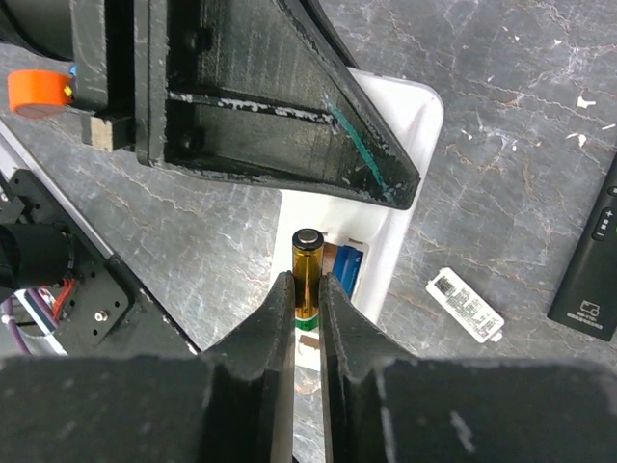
**From the camera's point of view, is the spot at pixel (x=364, y=174) more than 3in away? Reply YES or NO.**
YES

**Is the distance from the camera to the spot at pixel (x=365, y=340) smaller than the distance from the camera to the spot at pixel (x=210, y=194)? Reply YES or NO.**
YES

**What's the camera's distance to the spot at pixel (x=53, y=255)? Roughly is fine.**
It's 15in away.

**The spot at pixel (x=347, y=208) and the spot at pixel (x=61, y=195): which is further from the camera?**
The spot at pixel (x=61, y=195) is further away.

**How far is the spot at pixel (x=365, y=340) to the spot at pixel (x=347, y=208)? Roughly is fine.**
I get 3in.

**What depth does the camera see the spot at pixel (x=516, y=175) at? Roughly is fine.**
Its depth is about 12in.

**What distance is there between the spot at pixel (x=53, y=255) and the spot at pixel (x=364, y=174)? Roughly is fine.**
Straight line: 14in.

**Tell me how far it is between the spot at pixel (x=61, y=195) and the spot at pixel (x=516, y=175). Roughly is fine.**
Straight line: 17in.

